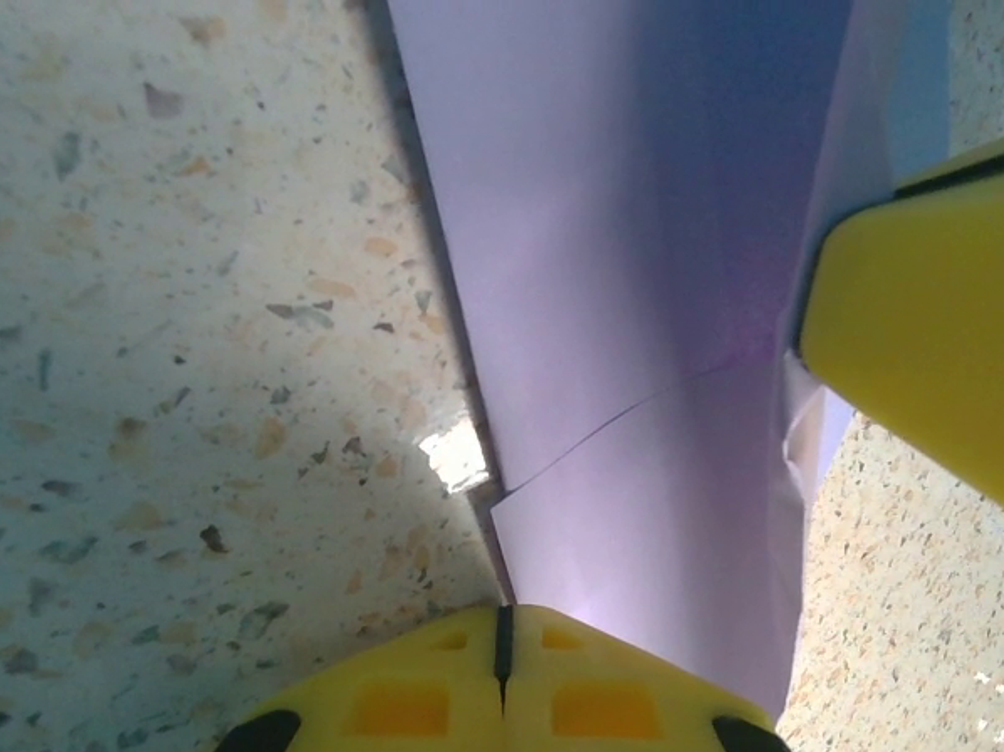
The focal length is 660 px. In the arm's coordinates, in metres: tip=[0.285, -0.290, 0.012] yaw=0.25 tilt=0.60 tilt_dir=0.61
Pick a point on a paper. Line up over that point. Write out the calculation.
Paper: pixel (630, 302)
Going straight down, the gripper lands at: (497, 635)
Gap right in the image ≈ 0.015 m
Gap up in the image ≈ 0.048 m
Image right, in the arm's axes = (cos(yaw), sin(yaw)) = (cos(0.25), sin(0.25)) = (0.969, 0.247)
Image up, in the arm's axes = (-sin(yaw), cos(yaw)) = (-0.247, 0.969)
Move = gap right × image right + gap up × image up = 0.015 × (0.969, 0.247) + 0.048 × (-0.247, 0.969) = (0.003, 0.050) m
Goal = tip + move = (0.285, -0.290) + (0.003, 0.050) = (0.288, -0.240) m
Distance to move = √(0.003² + 0.050²) = 0.050 m
Lined up already (within 0.02 m)? 0.050 ≥ 0.02, so no
